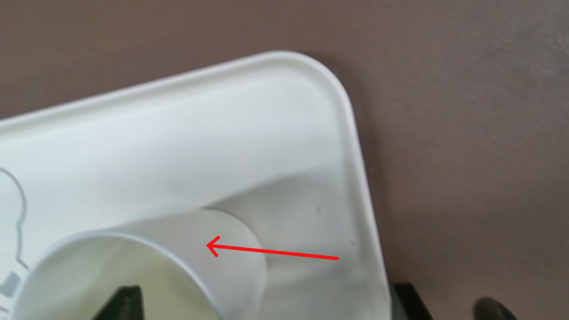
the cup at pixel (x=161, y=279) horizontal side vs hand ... left
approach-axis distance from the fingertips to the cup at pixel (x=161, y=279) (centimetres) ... 4.1
